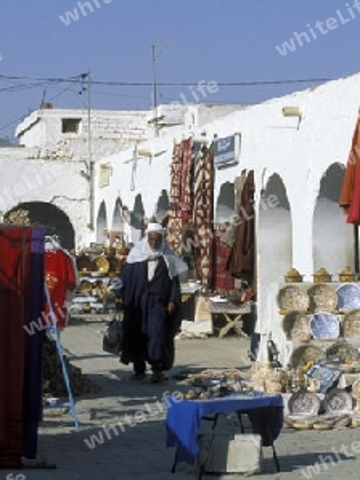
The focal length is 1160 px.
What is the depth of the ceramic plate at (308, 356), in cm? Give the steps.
Endpoints: (289, 361), (324, 352)
True size: about 35.6 cm
Size in the image = sqrt((324 - 289)^2 + (361 - 352)^2) = 36 px
Distance = focal length * true size / size in the image = 1160 * 35.6 / 36 = 1147.1 cm
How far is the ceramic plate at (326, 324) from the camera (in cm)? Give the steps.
Endpoints: (309, 325), (340, 325)
True size: about 31.6 cm
Size in the image = 340 - 309 = 31 px
Distance = focal length * true size / size in the image = 1160 * 31.6 / 31 = 1182.5 cm
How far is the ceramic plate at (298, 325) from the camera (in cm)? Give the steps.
Endpoints: (296, 311), (296, 342)
True size: about 30.8 cm
Size in the image = 342 - 311 = 31 px
Distance = focal length * true size / size in the image = 1160 * 30.8 / 31 = 1152.5 cm
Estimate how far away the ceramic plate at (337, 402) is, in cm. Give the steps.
Endpoints: (323, 401), (352, 401)
True size: about 24.9 cm
Size in the image = 352 - 323 = 29 px
Distance = focal length * true size / size in the image = 1160 * 24.9 / 29 = 996.0 cm
